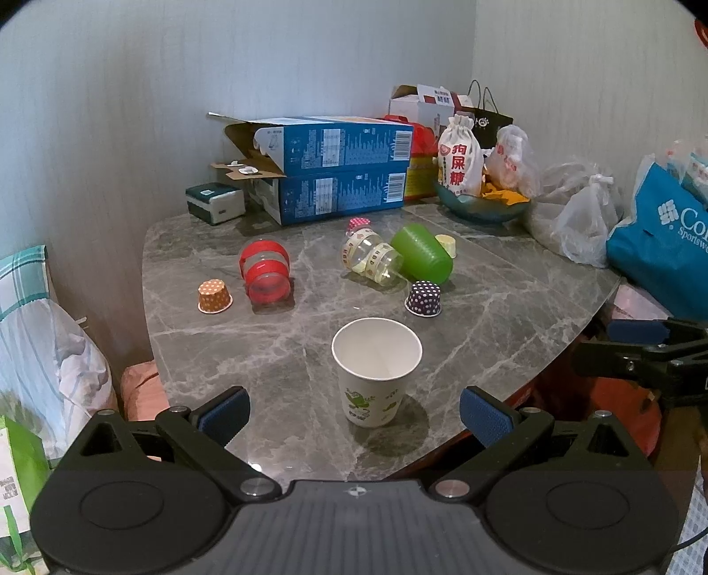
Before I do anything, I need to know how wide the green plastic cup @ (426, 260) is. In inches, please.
2.7
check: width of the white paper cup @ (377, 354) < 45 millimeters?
no
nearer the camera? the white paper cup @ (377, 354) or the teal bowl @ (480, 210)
white paper cup
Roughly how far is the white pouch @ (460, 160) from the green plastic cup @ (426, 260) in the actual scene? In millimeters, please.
348
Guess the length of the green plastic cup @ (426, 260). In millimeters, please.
101
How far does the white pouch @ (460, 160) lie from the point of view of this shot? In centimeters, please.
64.0
